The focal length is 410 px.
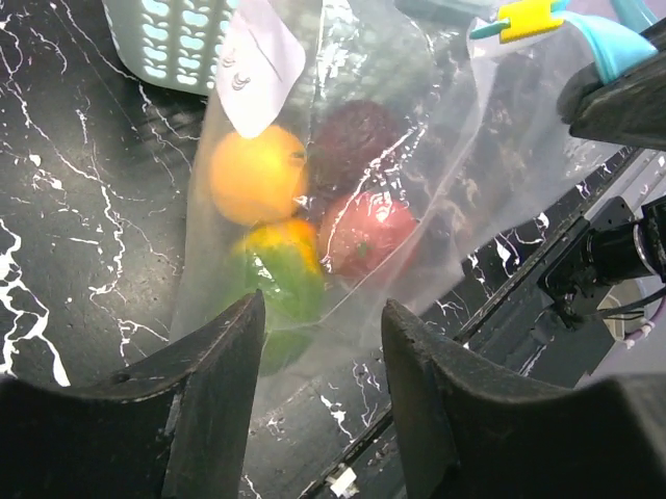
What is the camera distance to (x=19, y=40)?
293 millimetres

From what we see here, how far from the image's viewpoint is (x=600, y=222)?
0.49 m

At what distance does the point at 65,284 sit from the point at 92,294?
18 millimetres

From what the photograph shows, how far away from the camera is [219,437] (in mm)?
96

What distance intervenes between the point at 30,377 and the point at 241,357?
210 mm

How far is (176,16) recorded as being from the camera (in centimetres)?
24.0

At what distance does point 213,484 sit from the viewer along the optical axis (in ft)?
0.30

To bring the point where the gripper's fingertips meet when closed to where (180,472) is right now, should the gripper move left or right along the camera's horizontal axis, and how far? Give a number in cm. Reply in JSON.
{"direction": "left", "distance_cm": 2.4}

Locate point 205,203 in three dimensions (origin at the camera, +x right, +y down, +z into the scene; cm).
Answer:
(-9.1, -3.7, 31.0)

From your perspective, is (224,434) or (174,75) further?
(174,75)

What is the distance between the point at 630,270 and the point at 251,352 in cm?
45.2

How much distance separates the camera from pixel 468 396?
6.2 cm

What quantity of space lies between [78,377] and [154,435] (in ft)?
0.81

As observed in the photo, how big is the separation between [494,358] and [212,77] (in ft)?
1.16

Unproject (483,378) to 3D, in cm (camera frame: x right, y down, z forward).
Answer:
(2.9, 2.3, 7.4)

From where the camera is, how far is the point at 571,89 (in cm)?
11.9

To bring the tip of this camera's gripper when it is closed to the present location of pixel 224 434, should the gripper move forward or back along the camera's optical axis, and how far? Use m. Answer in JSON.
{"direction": "back", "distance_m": 0.048}

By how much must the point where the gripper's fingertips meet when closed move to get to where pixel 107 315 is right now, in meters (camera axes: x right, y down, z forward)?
(-0.146, 0.024, 0.125)

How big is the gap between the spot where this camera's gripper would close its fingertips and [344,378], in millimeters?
199

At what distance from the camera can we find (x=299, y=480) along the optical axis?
0.977 feet

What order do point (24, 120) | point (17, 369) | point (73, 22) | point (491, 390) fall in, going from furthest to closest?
point (73, 22) > point (24, 120) > point (17, 369) > point (491, 390)

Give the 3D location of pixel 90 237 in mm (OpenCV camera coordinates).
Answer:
(-164, -10, 281)

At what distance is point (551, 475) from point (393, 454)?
1.047 ft

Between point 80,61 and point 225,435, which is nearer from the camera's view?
point 225,435

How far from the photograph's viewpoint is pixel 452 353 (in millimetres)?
91

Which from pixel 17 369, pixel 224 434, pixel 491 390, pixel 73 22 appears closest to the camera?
pixel 491 390

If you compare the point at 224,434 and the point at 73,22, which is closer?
the point at 224,434
